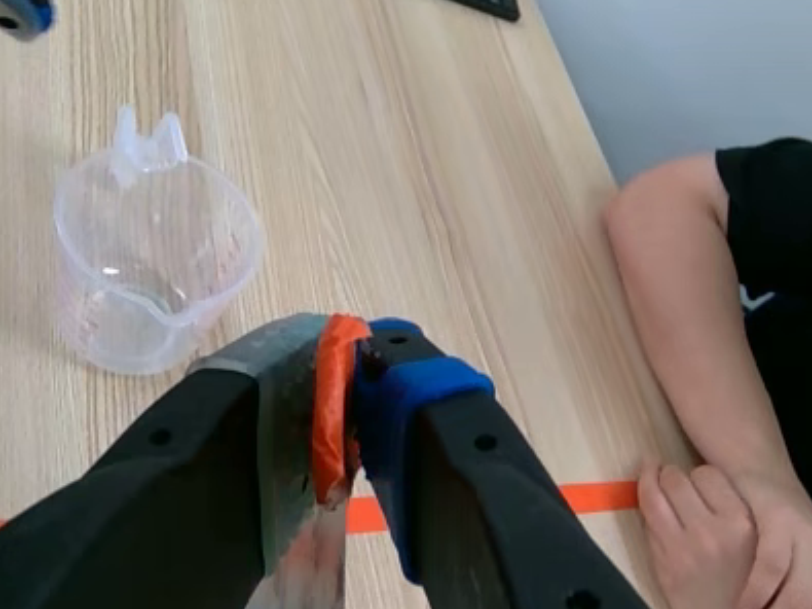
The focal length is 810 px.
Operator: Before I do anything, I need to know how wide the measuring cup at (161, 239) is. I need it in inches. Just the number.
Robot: 3.6
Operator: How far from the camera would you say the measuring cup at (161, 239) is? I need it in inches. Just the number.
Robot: 17.3
